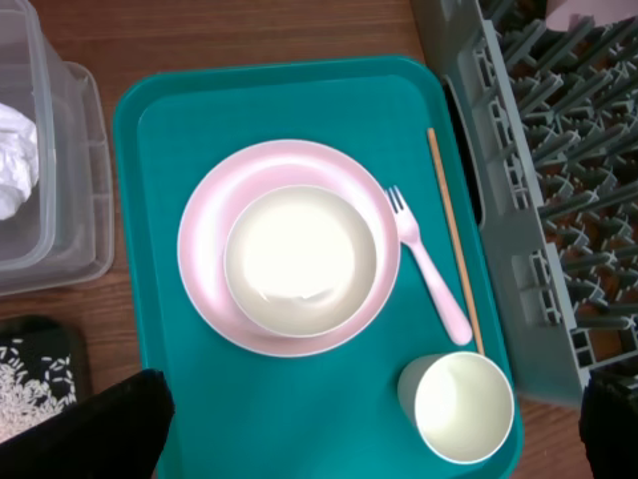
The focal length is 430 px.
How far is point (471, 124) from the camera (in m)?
0.396
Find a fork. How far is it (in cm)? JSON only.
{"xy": [453, 318], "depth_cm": 39.8}
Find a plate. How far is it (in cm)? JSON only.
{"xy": [279, 164], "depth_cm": 38.8}
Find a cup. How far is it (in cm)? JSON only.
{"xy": [453, 390], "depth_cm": 37.0}
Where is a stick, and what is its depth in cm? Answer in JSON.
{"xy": [431, 132], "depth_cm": 43.1}
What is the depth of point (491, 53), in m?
0.348
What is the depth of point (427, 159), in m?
0.428
